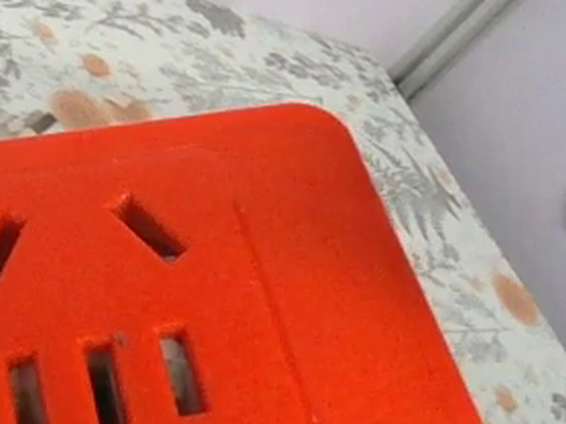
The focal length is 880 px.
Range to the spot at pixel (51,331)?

70 mm.

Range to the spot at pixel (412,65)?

860 mm.

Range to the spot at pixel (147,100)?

549 mm.

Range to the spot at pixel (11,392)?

67 mm.

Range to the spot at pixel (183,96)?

581 mm.

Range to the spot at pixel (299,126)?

86 mm.

